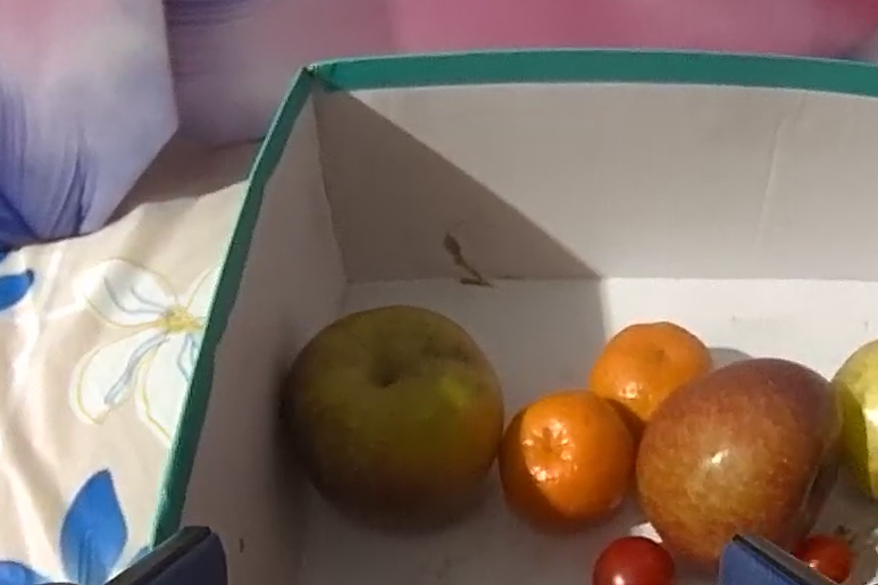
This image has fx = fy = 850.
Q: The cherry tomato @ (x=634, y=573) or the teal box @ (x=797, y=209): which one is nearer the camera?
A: The cherry tomato.
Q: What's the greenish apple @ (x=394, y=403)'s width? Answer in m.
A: 0.066 meters.
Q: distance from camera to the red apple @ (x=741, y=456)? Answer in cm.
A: 22.4 centimeters.
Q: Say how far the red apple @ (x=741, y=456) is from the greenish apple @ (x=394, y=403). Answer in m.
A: 0.099 meters.
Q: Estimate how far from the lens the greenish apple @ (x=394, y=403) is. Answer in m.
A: 0.244 meters.
